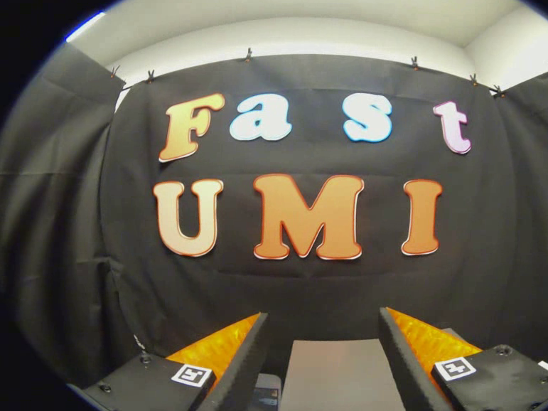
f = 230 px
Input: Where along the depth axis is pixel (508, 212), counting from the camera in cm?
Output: The range from the camera to pixel (508, 212) is 59.3 centimetres.
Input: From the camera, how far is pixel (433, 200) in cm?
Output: Pixel (433, 200) appears at a camera distance of 68.1 centimetres.
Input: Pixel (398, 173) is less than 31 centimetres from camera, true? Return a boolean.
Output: False
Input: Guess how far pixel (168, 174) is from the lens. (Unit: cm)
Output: From the lens, pixel (168, 174) is about 86.2 centimetres away.
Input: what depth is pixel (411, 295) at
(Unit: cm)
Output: The camera sees pixel (411, 295) at a depth of 66.6 centimetres.
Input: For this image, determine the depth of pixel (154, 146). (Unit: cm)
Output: Measured from the camera, pixel (154, 146) is 88.8 centimetres away.
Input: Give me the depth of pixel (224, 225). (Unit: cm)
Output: The camera is separated from pixel (224, 225) by 80.0 centimetres.
